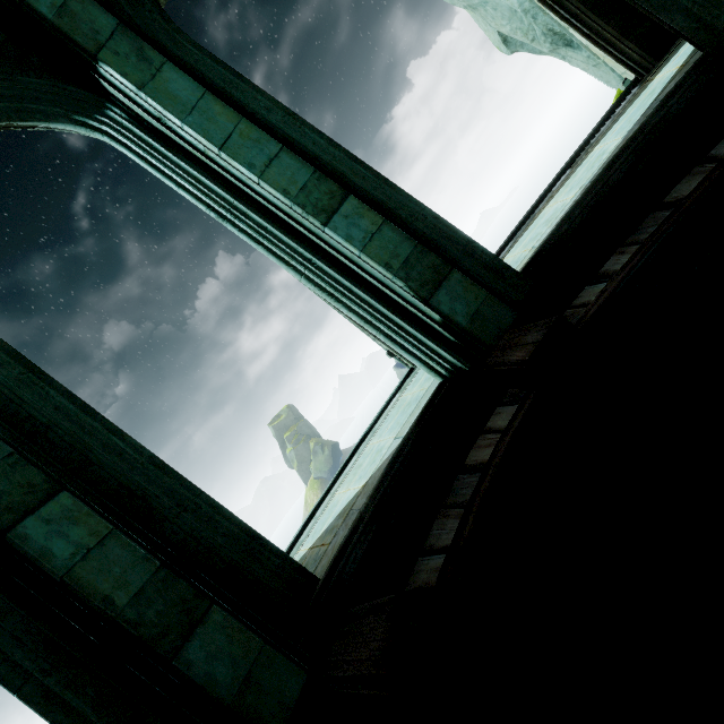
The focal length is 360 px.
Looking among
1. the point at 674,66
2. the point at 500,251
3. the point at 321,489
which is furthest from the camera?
the point at 321,489

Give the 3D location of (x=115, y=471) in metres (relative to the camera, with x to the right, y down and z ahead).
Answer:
(-1.81, 0.80, 2.67)

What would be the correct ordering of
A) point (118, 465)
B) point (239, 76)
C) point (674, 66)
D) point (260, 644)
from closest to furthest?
point (260, 644), point (118, 465), point (239, 76), point (674, 66)

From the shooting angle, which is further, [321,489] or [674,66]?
[321,489]

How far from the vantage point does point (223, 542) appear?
274 centimetres

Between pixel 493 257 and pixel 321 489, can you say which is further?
pixel 321 489

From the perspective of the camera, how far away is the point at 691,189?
120 inches

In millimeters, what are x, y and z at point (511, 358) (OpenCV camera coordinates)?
(1290, -34, 3115)

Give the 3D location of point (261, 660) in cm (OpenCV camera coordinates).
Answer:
(-61, 181, 220)

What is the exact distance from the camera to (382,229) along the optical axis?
11.1 feet

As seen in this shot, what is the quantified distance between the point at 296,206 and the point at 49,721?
384 centimetres

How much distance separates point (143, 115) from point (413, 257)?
316 cm

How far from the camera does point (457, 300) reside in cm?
335

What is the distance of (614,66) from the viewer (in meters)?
6.27

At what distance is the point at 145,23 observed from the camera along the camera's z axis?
11.9 ft

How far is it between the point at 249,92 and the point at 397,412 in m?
4.38

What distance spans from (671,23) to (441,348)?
318 cm

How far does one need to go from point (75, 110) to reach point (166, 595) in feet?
15.6

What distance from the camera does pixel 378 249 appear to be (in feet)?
11.1

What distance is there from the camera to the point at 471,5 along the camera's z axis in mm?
7582

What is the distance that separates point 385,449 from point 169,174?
3.94 m

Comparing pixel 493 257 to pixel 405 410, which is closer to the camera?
pixel 493 257

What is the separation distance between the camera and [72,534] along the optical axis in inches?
85.8
